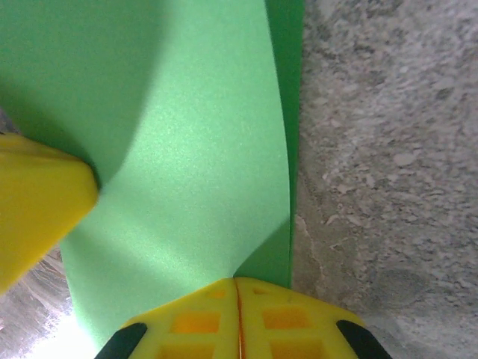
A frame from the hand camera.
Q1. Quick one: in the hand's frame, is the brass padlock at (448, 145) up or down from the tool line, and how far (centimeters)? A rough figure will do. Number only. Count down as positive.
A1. No brass padlock in this image

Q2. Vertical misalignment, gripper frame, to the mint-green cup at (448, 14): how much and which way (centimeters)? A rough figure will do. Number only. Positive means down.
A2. No mint-green cup in view

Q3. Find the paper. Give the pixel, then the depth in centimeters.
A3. (179, 149), 8 cm

